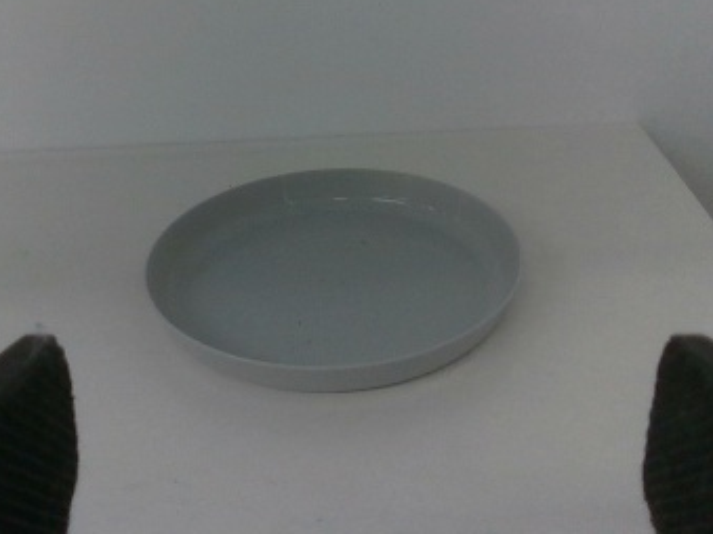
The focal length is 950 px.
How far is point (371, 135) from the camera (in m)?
0.661
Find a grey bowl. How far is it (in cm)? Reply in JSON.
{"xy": [333, 276], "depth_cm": 49.0}
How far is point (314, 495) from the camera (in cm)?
36.2
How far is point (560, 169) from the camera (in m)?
0.601
